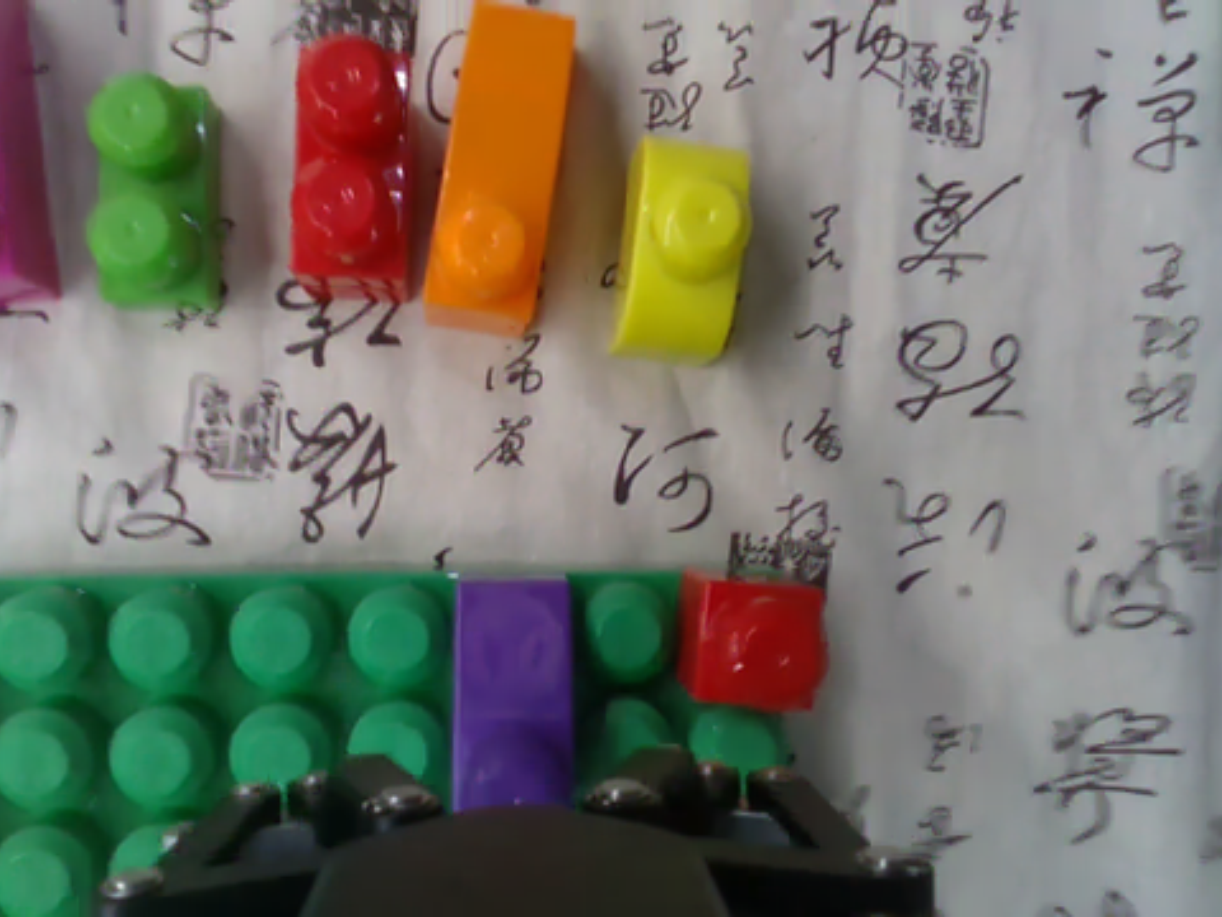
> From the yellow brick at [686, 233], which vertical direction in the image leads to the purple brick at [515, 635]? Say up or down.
down
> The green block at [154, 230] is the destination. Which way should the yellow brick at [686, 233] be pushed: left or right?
left
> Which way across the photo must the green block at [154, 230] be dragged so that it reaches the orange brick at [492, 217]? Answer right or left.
right
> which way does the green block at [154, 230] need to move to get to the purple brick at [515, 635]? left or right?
right
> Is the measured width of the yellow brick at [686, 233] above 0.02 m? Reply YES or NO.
YES
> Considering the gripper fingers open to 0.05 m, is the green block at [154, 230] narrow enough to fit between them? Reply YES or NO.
YES
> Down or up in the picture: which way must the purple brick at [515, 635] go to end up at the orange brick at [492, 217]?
up
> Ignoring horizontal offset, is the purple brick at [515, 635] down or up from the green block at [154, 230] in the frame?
down
